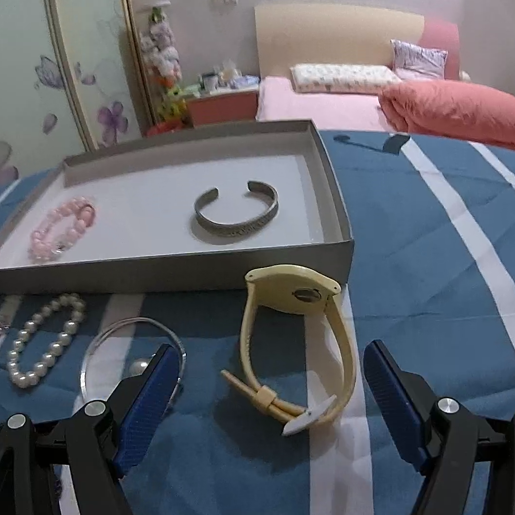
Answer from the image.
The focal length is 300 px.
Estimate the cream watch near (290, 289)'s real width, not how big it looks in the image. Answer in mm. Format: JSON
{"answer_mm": 53}

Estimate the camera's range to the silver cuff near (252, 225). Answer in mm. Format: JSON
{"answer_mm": 219}

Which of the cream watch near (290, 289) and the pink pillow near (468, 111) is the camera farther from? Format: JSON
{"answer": "pink pillow"}

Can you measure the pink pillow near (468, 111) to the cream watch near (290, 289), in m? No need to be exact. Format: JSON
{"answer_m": 1.14}

